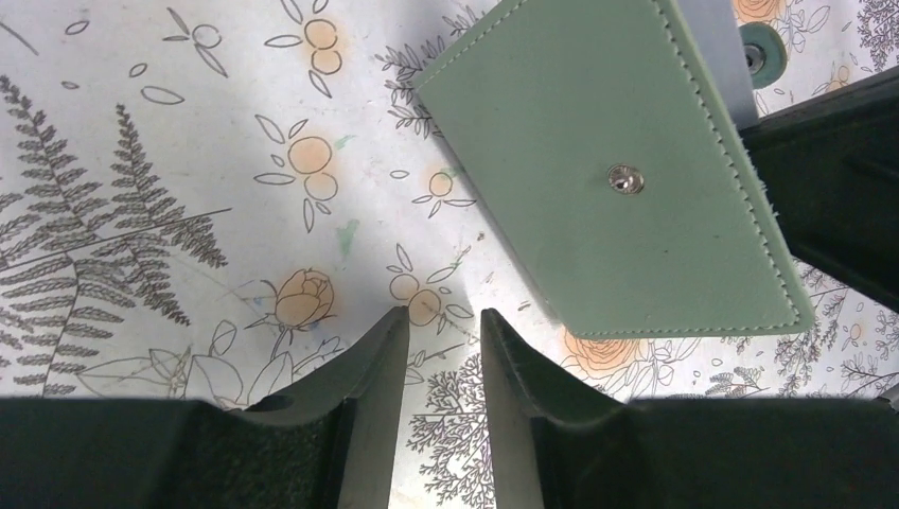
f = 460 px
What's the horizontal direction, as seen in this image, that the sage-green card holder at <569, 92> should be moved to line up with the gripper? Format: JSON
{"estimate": "left"}

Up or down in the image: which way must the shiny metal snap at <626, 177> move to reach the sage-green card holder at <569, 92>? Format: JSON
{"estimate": "up"}

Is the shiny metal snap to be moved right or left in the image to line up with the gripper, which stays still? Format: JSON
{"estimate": "left"}

